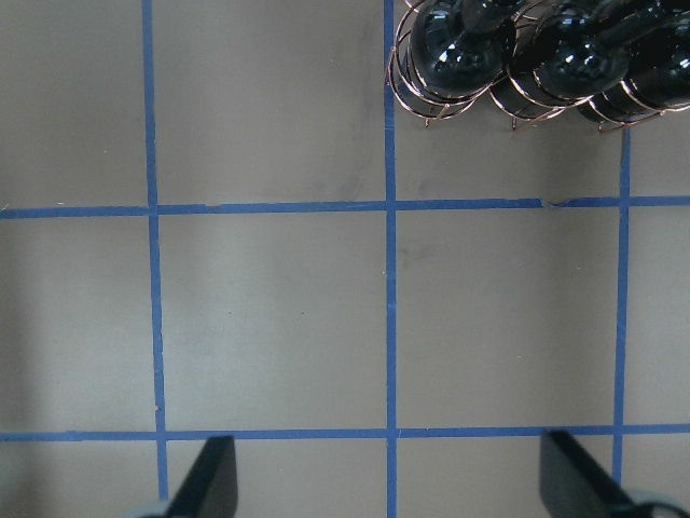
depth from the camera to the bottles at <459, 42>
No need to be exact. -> about 32 cm
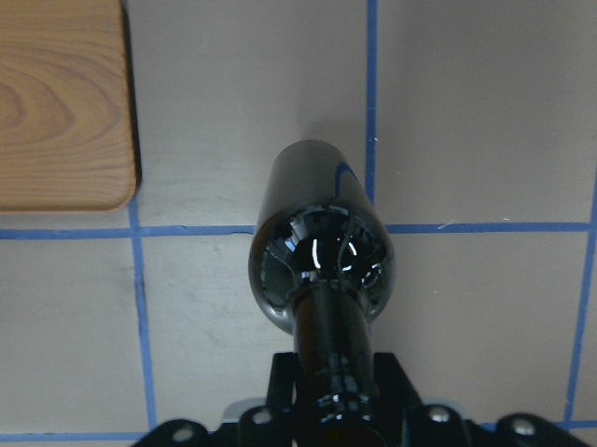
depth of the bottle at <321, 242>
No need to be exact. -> about 19 cm
